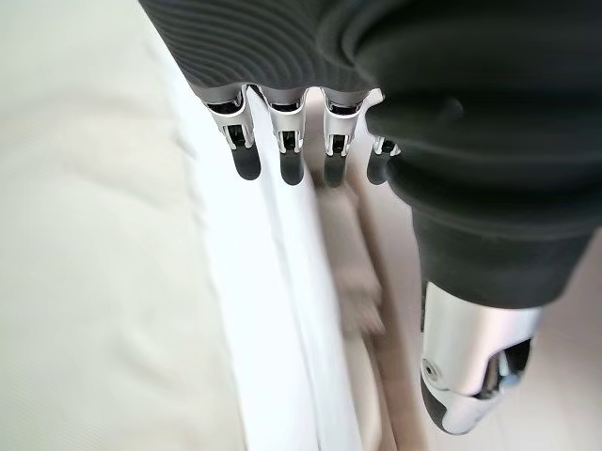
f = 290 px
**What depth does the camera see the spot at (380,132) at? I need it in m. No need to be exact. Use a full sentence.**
Looking through the camera, the spot at (380,132) is about 0.06 m away.

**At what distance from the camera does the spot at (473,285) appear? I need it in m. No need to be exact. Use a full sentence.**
From the lens, the spot at (473,285) is about 0.06 m away.

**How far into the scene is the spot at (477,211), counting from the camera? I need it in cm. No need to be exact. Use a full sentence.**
From the lens, the spot at (477,211) is about 5 cm away.

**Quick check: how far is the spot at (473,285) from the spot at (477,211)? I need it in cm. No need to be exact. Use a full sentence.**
The real-world distance between the spot at (473,285) and the spot at (477,211) is approximately 2 cm.

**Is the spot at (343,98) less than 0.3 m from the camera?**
yes

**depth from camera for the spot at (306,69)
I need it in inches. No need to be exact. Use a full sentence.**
From the lens, the spot at (306,69) is about 3 in away.

